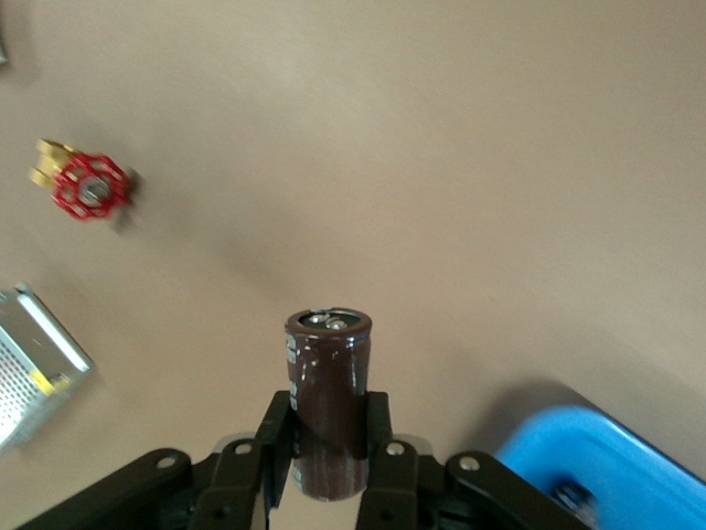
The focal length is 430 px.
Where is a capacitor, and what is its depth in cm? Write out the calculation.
Location: (328, 404)
Edge pixels: (328, 309), (328, 500)
Apparent span = 500 - 309 = 191 px
True span ≈ 6.6 cm
Distance from the camera = focal length * true span / apparent span = 430 * 6.6 / 191 = 14.9 cm
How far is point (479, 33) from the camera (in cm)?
27.2
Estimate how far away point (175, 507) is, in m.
0.10
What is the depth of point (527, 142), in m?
0.27
